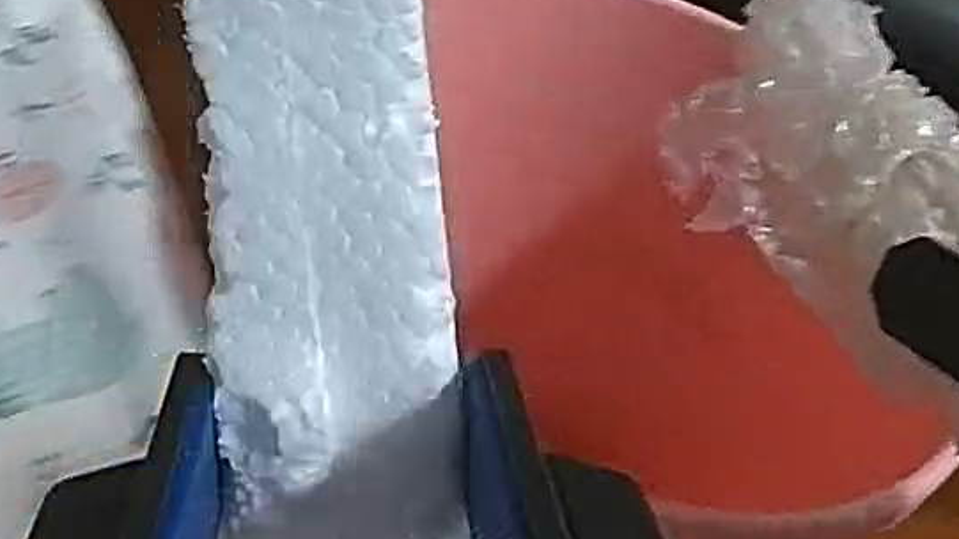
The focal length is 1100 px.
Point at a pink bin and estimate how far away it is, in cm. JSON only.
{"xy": [667, 353], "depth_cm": 43.0}
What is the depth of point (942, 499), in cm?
84.6
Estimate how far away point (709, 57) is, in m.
0.38
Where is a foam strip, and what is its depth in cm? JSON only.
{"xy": [332, 305], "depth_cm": 11.6}
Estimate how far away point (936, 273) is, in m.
0.17
